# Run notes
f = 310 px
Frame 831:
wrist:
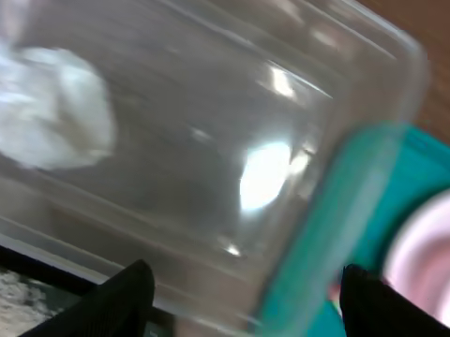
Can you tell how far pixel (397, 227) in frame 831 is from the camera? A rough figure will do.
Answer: About 265 millimetres.
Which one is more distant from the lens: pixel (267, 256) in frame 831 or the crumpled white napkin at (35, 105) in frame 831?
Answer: Pixel (267, 256) in frame 831.
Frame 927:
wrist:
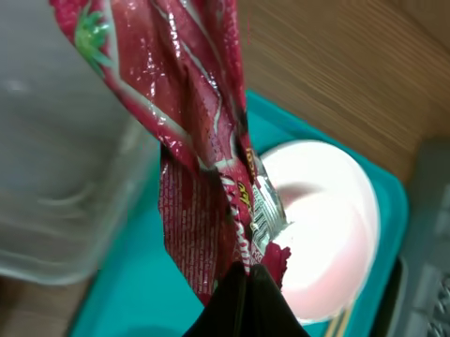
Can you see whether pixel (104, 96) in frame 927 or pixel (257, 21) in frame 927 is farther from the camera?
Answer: Pixel (257, 21) in frame 927.
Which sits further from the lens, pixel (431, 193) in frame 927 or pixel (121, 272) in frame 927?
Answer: Pixel (431, 193) in frame 927.
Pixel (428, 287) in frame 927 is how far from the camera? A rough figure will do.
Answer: About 312 millimetres.
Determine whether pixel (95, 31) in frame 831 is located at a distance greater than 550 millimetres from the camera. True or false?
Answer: False.
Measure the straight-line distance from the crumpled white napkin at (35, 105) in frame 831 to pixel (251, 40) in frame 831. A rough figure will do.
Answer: About 166 millimetres.
